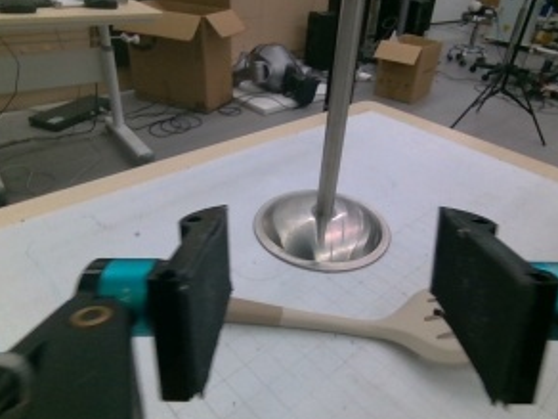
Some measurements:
Measured from the camera, the closer of pixel (169, 48) and pixel (495, 31) is pixel (169, 48).
The distance from the camera to pixel (266, 83) is 9 ft.
From where the picture was taken, pixel (111, 125) is about 7 ft away.
Between pixel (218, 379) and pixel (321, 245), the more distant from the lens is pixel (321, 245).
distance from pixel (495, 31) to pixel (321, 245) is roughly 15 ft
Pixel (539, 157) lies at roughly 7 ft from the camera.
